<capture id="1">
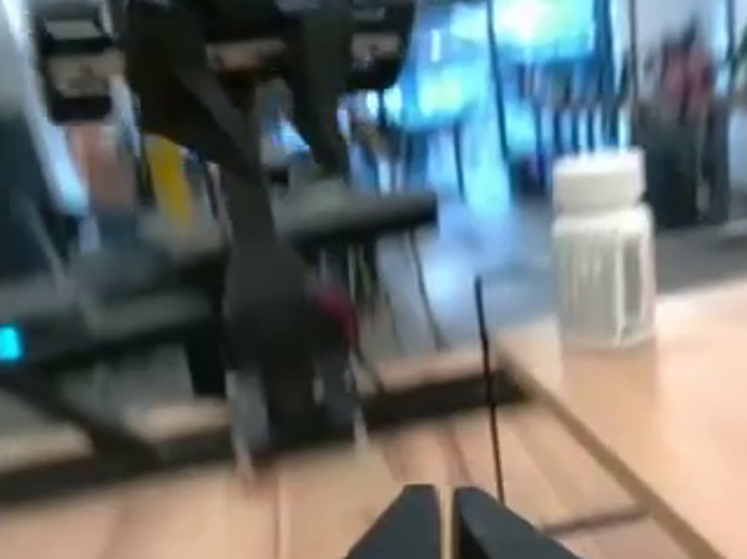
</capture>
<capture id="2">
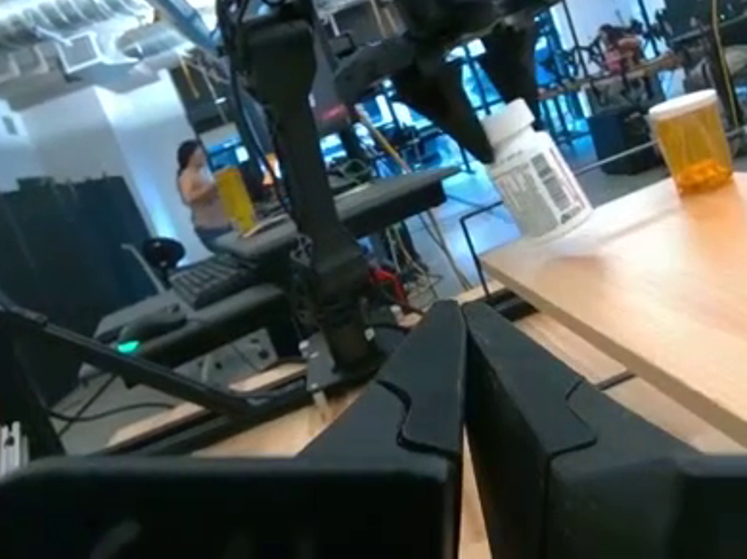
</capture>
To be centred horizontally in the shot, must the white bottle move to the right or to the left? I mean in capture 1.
left
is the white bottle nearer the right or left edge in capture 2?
right
